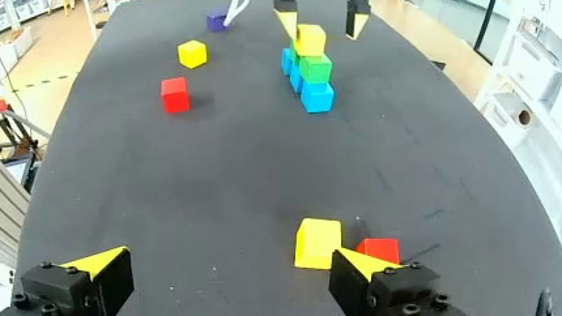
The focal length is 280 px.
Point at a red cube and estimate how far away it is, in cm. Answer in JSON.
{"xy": [173, 89], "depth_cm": 31.4}
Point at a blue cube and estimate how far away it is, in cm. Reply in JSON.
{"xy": [318, 95], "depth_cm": 31.3}
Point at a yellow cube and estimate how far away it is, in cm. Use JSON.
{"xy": [318, 235], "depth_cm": 19.3}
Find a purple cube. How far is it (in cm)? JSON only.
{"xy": [213, 20], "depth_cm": 47.4}
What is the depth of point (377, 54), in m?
0.45
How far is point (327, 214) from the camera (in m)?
0.24
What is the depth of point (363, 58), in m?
0.43
